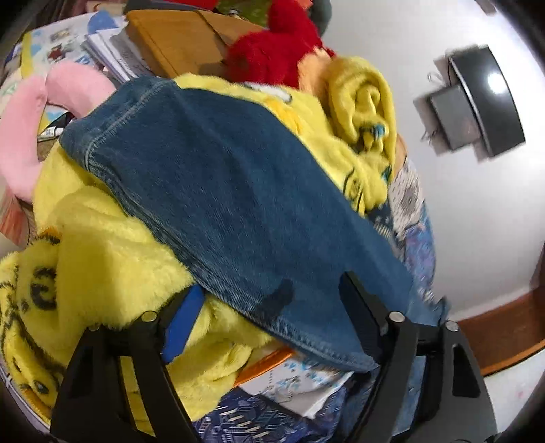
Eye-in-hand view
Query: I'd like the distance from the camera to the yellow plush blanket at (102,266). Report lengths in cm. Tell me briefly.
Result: Somewhere near 6.3 centimetres.
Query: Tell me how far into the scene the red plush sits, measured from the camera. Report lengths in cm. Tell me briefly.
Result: It's 19.0 centimetres away.
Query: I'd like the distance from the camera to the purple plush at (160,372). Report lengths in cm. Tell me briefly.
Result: The camera can't see the purple plush from here.
